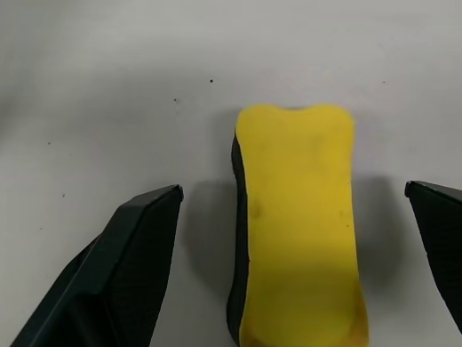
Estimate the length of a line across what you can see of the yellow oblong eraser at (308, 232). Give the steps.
True size ≈ 3.4 cm
Endpoints: (236, 235), (354, 231)
Size in pixels = √((354 - 236)² + (235 - 231)²) = 118 px
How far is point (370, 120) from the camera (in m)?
0.13
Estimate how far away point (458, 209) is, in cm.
7.7
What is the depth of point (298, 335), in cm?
8.7
